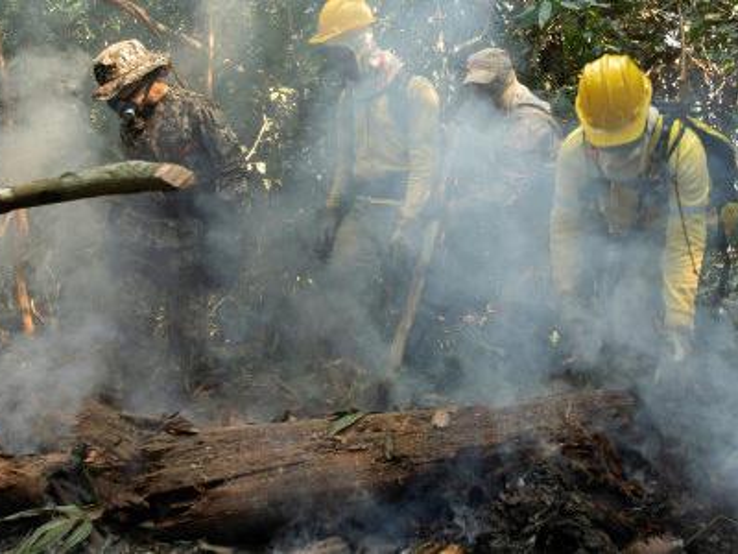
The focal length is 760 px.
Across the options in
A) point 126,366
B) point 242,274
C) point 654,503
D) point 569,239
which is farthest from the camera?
point 242,274

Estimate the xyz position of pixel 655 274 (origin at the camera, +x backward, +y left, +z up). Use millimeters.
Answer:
(-4644, -1796, 17)

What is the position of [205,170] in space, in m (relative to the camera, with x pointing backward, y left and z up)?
(-5.76, 1.23, 0.80)

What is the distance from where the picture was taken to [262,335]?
6.86 metres

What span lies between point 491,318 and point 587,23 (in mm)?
2547

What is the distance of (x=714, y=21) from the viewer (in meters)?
5.47

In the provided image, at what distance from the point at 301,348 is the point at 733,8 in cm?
439

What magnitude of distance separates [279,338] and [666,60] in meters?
4.13

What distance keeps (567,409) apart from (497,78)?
2.75 metres

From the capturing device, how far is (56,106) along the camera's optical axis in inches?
299

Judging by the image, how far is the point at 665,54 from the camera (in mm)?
6262

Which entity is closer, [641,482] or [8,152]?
[641,482]

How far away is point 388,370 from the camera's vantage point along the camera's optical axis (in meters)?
5.80

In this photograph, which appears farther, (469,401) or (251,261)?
(251,261)

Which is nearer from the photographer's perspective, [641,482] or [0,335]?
[641,482]

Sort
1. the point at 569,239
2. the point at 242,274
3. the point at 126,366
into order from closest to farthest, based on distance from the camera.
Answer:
the point at 569,239 → the point at 126,366 → the point at 242,274

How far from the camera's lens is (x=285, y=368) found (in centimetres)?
640

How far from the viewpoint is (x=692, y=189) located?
155 inches

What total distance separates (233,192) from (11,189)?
3.56m

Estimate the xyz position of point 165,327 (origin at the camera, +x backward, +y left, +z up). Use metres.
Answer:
(-6.17, 1.63, -0.41)

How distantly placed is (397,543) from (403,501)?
0.69 feet

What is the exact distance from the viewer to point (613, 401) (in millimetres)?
4008

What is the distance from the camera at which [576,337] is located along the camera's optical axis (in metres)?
4.83
